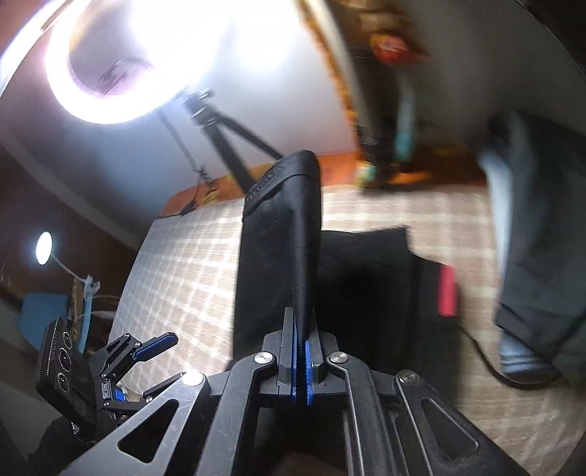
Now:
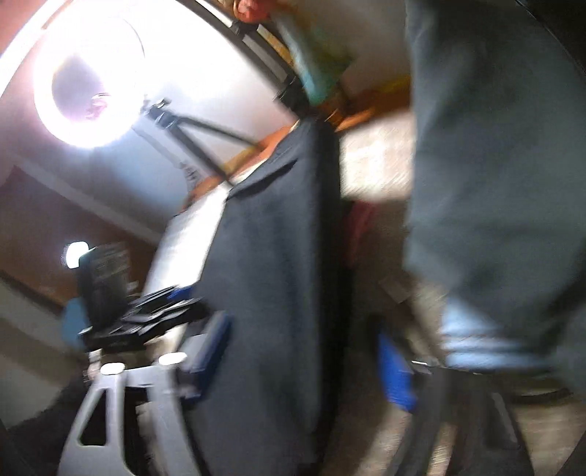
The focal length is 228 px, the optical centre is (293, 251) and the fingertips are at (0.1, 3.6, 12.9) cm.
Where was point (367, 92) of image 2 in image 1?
[422, 148]
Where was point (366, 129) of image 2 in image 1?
[428, 192]
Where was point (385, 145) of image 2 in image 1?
[452, 216]
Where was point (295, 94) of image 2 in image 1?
[384, 146]
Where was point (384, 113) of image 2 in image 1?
[445, 182]
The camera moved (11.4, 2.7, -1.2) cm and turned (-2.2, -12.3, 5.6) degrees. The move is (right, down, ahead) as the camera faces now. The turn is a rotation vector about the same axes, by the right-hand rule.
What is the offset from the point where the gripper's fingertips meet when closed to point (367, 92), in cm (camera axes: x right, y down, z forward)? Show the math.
Same point in image 1: (422, 148)
Lens distortion: too large to triangulate
Depth ≈ 20.3 cm
Right of the camera ≈ 8.4 cm
Down from the camera ≈ -18.2 cm
Offset = (right, down, depth) − fingertips = (8.4, -18.2, 20.3) − (0.1, 3.6, 12.9) = (8.3, -21.8, 7.4) cm
Would closing now pinch that exact spot? no
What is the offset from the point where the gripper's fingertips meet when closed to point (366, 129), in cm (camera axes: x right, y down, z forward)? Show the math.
Same point in image 1: (428, 192)
Lens distortion: too large to triangulate
Depth ≈ 18.4 cm
Right of the camera ≈ 6.8 cm
Down from the camera ≈ -11.5 cm
Offset = (right, down, depth) − fingertips = (6.8, -11.5, 18.4) − (0.1, 3.6, 12.9) = (6.7, -15.1, 5.5) cm
Would closing now pinch that exact spot? no
